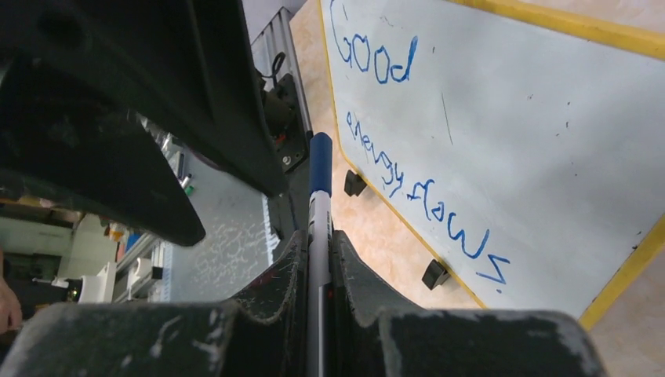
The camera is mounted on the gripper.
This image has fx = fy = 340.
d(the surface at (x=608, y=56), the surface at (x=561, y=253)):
3.9 in
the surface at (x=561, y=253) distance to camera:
6.8 in
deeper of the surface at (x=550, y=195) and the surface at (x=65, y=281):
the surface at (x=65, y=281)
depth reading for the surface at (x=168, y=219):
5.9 in
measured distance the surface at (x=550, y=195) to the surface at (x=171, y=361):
7.1 in
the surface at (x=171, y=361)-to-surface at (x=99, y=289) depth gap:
34.7 in
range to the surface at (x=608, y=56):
4.6 in
